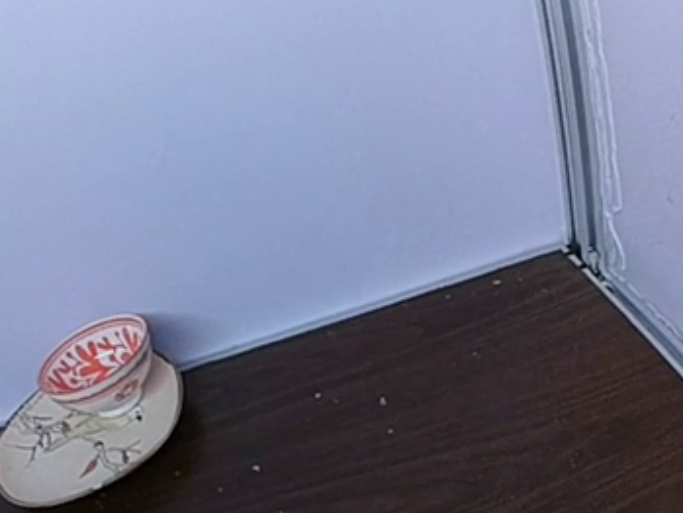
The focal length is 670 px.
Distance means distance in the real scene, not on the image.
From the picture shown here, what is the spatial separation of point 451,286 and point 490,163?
0.124 meters

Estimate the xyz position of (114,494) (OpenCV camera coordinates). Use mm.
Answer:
(-186, 191, 495)

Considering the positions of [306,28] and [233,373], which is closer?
[306,28]

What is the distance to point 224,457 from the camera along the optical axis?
0.507 metres

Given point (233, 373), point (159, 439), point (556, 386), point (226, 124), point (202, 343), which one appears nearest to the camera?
point (556, 386)

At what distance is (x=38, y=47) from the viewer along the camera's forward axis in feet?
1.654

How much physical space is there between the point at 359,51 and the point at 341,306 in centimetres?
24.7

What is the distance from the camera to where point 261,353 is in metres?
0.622

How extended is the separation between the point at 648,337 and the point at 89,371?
506 mm

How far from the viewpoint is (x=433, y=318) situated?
1.961ft

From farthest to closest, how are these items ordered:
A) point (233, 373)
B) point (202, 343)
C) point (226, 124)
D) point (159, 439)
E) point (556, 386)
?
point (202, 343) > point (233, 373) > point (226, 124) > point (159, 439) > point (556, 386)

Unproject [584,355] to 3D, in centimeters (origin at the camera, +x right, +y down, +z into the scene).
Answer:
(19.2, 7.6, 49.8)

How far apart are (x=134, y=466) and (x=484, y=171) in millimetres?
413

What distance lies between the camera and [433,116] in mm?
593

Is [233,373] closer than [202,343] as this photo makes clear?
Yes

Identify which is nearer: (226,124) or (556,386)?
(556,386)

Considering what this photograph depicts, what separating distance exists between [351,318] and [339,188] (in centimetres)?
12.4

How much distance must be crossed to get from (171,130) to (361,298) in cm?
24.6

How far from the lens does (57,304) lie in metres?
0.603

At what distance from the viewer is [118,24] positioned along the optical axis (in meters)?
0.511

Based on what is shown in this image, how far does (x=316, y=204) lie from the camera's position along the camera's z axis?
0.610 metres

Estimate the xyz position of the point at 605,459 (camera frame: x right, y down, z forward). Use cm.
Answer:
(17.7, 13.3, 40.4)

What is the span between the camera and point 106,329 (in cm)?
61.3
